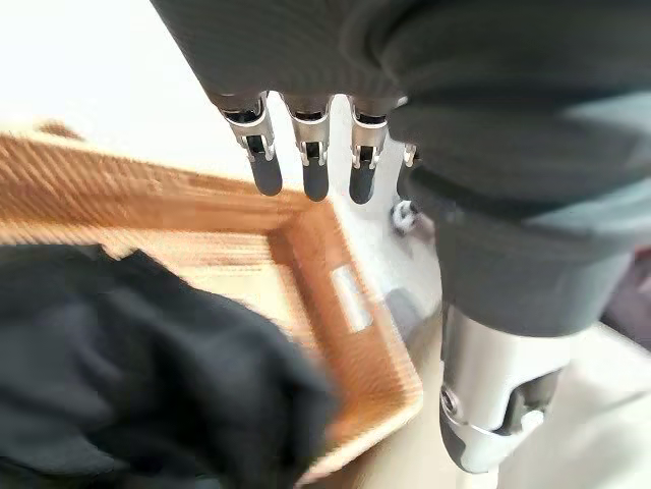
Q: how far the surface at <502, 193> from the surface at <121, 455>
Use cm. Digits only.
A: 27.9
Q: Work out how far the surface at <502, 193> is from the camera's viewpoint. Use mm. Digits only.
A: 63
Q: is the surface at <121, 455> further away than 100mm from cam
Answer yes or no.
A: yes
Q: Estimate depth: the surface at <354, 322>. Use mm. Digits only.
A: 431
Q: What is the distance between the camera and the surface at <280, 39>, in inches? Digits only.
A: 2.6
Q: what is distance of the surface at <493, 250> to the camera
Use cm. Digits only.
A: 7.0
